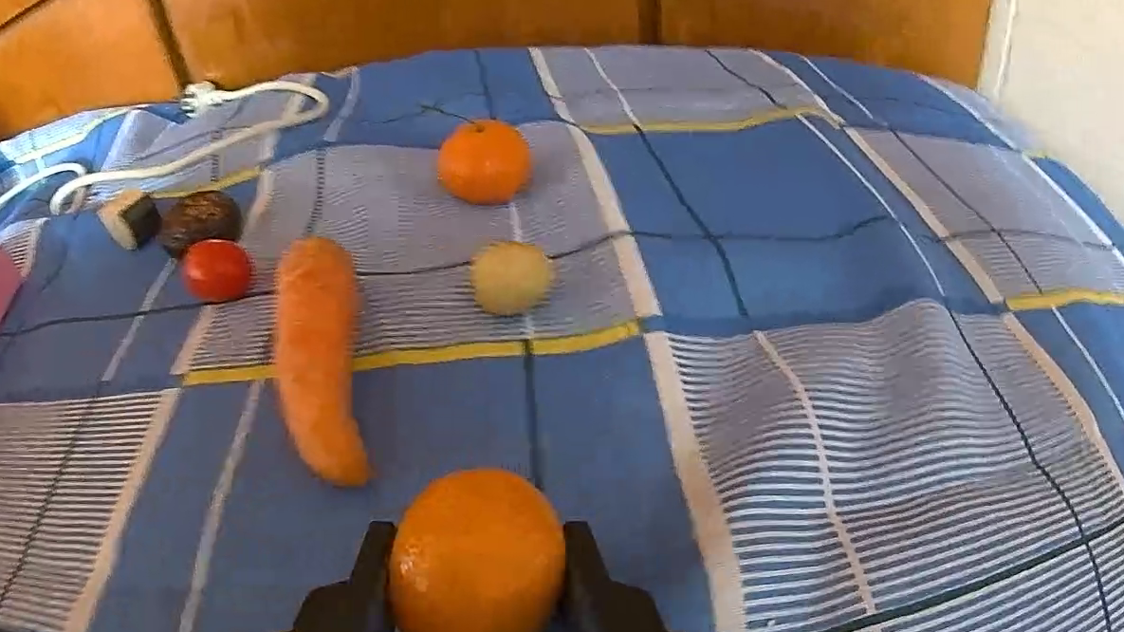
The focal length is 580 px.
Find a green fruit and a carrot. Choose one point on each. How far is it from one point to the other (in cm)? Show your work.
Green fruit: pixel (513, 273), depth ~ 18.9 cm
Carrot: pixel (318, 287), depth ~ 18.7 cm
Offset across the image ~ 6.5 cm
Depth offset = 18.9 - 18.7 = 0.2 cm
Straight-line distance = sqrt(offset across the image**2 + depth offset**2) = sqrt(6.5**2 + 0.2**2) = 6.5 cm
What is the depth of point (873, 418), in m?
0.14
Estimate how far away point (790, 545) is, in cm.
12.3
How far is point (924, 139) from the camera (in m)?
0.26
